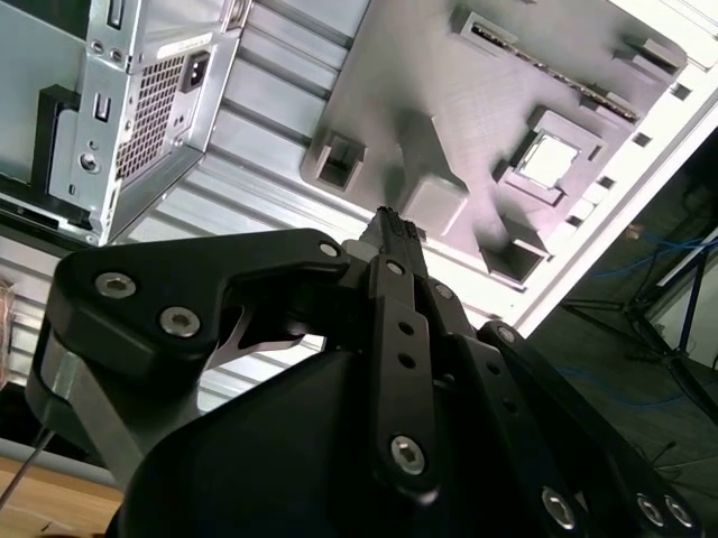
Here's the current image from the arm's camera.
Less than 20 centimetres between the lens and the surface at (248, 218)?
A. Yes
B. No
B. No
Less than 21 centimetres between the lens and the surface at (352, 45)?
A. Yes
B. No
B. No
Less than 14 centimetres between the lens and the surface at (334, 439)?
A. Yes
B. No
A. Yes
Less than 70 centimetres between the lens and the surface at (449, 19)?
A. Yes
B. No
A. Yes
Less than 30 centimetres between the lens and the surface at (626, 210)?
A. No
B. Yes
A. No
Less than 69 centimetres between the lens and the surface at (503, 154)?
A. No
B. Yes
B. Yes
